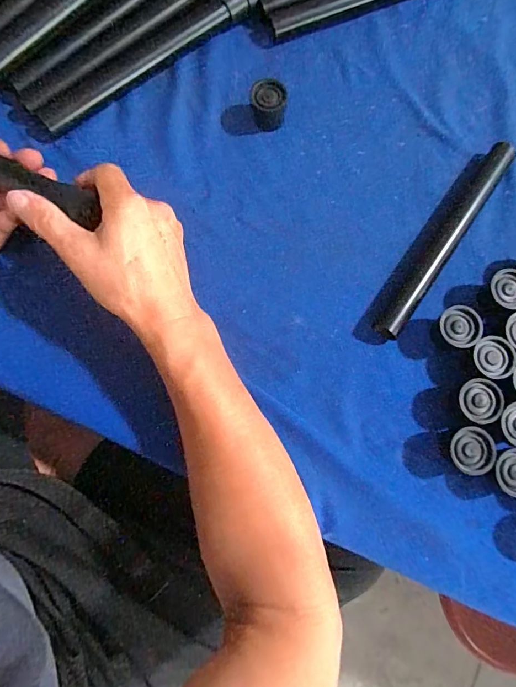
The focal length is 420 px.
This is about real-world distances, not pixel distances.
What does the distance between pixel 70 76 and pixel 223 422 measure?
0.36 meters

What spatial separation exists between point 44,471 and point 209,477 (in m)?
0.25

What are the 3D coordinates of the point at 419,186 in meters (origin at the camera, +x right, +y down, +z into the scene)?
(0.158, -0.154, 0.384)

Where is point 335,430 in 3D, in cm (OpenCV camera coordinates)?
(6.7, 7.2, 35.2)

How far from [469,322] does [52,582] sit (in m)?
0.44

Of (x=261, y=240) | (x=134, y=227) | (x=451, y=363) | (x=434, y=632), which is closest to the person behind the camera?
(x=134, y=227)

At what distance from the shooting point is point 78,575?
41.8cm

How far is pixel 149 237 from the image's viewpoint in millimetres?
301

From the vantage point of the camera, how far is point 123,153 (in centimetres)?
40.8

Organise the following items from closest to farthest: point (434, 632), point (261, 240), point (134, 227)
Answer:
point (134, 227) → point (261, 240) → point (434, 632)

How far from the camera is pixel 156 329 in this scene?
0.985 feet

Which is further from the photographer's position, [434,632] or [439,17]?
[434,632]

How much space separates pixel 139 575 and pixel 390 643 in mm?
785

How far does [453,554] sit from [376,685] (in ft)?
2.72

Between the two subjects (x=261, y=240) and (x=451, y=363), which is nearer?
(x=451, y=363)

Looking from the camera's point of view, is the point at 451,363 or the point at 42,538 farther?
the point at 42,538

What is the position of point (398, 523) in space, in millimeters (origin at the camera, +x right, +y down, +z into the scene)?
(115, 145, 335)

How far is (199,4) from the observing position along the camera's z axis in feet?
1.35

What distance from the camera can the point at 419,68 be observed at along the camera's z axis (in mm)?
408

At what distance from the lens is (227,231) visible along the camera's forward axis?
15.58 inches

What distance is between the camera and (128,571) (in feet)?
1.40

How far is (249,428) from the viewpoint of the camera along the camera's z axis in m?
0.30

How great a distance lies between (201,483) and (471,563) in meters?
0.22
